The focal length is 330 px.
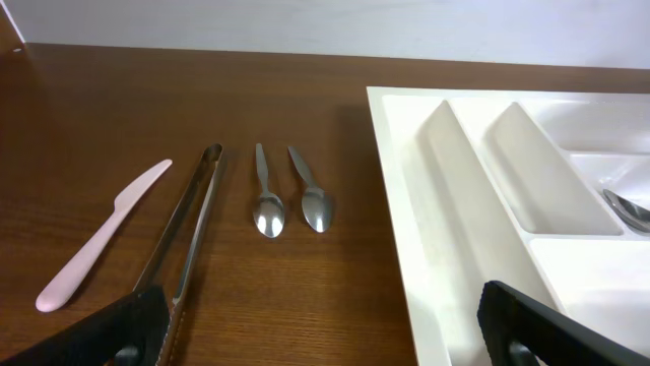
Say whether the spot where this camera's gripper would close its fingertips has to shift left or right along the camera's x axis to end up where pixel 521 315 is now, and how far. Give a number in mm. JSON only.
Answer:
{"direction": "right", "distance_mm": 46}

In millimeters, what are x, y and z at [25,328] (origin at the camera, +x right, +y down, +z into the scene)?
(-205, 99, 223)

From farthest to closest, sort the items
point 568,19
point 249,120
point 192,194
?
1. point 568,19
2. point 249,120
3. point 192,194

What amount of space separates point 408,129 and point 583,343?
0.35 m

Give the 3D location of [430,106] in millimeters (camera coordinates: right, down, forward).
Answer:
(121, -90, 383)

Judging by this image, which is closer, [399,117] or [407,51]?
[399,117]

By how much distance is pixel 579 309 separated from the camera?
0.25 meters

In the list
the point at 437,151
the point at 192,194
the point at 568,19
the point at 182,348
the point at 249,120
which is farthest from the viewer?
the point at 568,19

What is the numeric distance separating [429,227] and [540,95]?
235 millimetres

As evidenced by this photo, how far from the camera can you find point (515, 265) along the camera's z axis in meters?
0.23

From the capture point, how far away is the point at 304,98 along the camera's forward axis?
466 mm

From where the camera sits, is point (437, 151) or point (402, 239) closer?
point (402, 239)

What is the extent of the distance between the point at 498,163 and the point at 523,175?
0.03 metres

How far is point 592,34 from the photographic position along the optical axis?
549 mm

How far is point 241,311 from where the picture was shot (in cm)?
23.8

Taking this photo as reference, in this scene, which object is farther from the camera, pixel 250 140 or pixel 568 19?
pixel 568 19

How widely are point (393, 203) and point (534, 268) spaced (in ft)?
0.34

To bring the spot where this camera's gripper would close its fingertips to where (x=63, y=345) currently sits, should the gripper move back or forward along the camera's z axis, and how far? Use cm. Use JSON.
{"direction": "back", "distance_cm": 3.4}

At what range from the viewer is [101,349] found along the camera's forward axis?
0.07 m

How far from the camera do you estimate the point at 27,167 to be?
342 millimetres

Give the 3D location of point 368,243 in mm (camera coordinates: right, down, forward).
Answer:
(36, 52, 286)

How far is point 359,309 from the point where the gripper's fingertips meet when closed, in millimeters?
160

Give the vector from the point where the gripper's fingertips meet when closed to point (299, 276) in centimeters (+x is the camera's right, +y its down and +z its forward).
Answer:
(-2.1, 3.9, 16.5)

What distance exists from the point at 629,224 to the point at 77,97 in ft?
2.15

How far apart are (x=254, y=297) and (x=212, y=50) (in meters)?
0.48

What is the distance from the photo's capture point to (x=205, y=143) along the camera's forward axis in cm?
38.1

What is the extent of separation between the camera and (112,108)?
1.413 ft
